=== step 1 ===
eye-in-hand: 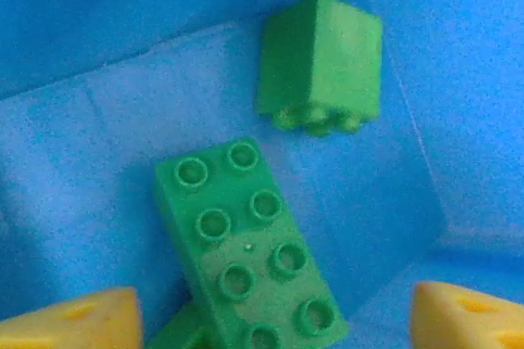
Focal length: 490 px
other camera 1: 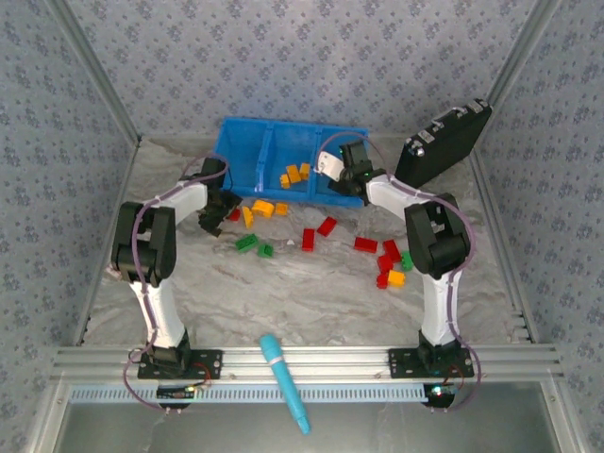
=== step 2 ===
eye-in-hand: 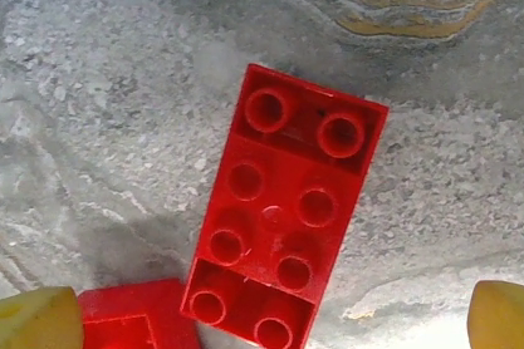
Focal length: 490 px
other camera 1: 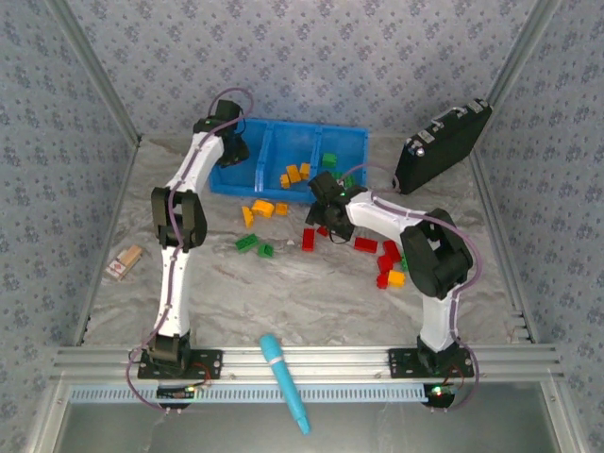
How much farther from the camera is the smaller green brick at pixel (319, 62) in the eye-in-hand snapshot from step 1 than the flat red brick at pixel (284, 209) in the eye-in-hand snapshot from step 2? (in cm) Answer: 5.3 cm
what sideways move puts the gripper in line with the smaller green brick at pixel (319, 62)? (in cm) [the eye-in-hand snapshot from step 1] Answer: 1.6 cm right
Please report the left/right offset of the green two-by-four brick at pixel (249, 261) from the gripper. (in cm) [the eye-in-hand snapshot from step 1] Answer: 0.7 cm left
